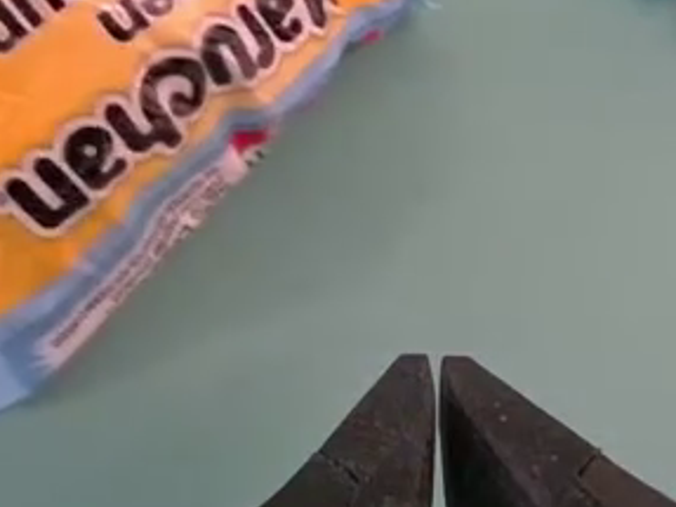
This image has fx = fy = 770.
In this image, the depth of the point at (x=64, y=88) is roughly 0.126 m.
In this image, the depth of the point at (x=95, y=385) is roughly 0.148 m.
In this image, the depth of the point at (x=575, y=402) is roughly 0.185 m.
